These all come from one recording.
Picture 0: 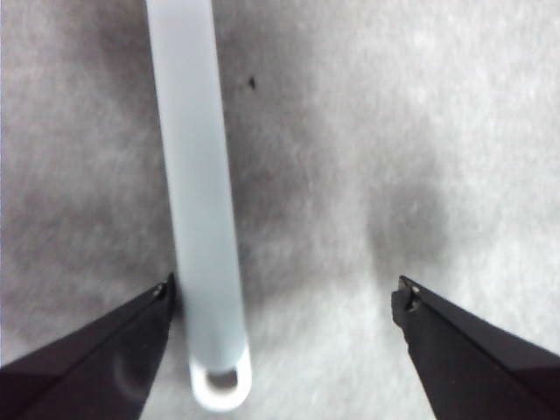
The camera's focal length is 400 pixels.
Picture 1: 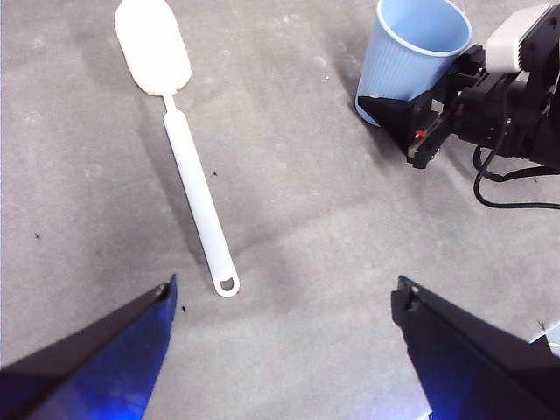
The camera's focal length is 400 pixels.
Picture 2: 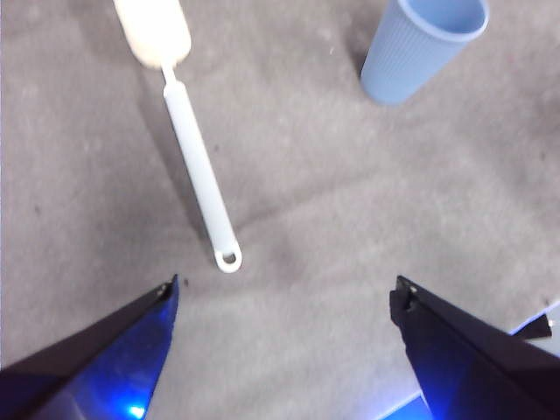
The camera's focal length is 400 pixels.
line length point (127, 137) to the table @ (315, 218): 17 cm
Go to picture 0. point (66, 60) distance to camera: 13 cm
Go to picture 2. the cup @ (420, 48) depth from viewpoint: 33 cm
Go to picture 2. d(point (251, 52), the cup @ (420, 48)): 16 cm
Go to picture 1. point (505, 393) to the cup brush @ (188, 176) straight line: 29 cm
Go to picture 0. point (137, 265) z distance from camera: 13 cm
